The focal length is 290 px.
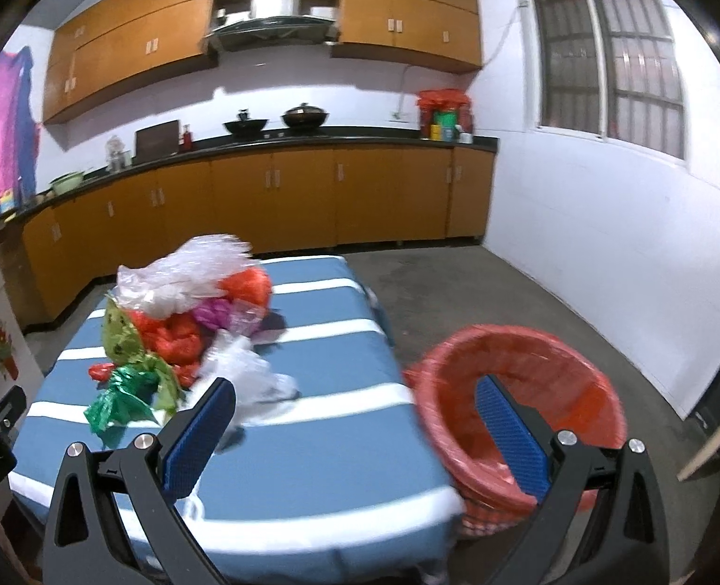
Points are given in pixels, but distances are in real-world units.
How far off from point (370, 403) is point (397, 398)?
2.9cm

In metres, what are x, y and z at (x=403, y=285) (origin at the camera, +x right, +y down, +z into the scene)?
(0.233, -0.038, 1.558)

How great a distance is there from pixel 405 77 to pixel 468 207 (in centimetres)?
120.9

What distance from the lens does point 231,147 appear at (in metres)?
1.405

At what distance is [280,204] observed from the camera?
1.649m

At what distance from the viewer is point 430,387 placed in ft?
0.941

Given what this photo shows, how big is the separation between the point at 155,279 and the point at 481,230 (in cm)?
218.9

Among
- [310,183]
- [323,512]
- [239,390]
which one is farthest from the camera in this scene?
[310,183]

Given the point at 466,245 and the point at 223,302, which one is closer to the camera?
the point at 223,302

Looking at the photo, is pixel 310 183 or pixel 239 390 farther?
pixel 310 183

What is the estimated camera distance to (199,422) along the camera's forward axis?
0.078 m

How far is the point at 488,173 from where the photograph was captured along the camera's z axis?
184.1cm

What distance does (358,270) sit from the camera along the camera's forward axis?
5.596 feet

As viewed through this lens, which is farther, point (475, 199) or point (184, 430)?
point (475, 199)

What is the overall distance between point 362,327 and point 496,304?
123.0 cm

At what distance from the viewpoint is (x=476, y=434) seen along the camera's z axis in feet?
1.406

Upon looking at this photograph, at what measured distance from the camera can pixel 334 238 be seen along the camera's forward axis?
1.839 m

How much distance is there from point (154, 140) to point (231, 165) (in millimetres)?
943

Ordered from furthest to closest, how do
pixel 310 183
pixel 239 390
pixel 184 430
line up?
1. pixel 310 183
2. pixel 239 390
3. pixel 184 430

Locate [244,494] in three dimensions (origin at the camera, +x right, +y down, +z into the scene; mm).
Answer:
(-95, 167, 183)

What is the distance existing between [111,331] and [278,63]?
2.253 meters

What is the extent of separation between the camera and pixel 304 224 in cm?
174.4

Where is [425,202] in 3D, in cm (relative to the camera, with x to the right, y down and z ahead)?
(44.1, -60.6, 186.1)
